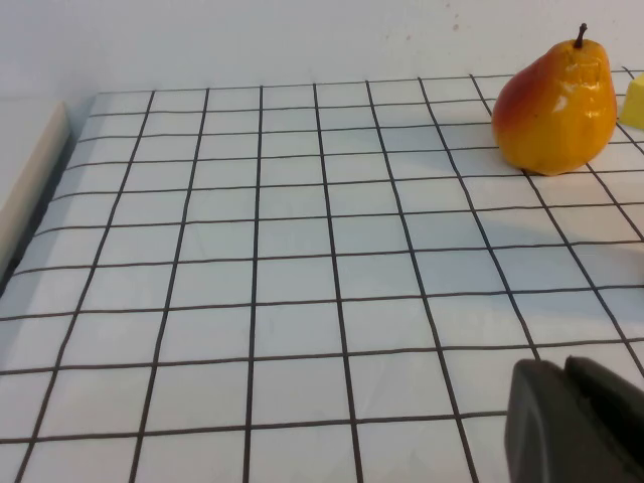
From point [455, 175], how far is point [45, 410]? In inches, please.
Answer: 11.8 inches
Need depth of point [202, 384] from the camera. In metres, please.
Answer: 0.300 metres
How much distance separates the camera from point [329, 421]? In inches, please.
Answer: 11.2 inches
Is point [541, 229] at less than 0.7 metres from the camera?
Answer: yep
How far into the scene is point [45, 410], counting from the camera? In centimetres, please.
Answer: 28.8 centimetres
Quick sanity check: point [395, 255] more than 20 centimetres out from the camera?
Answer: yep
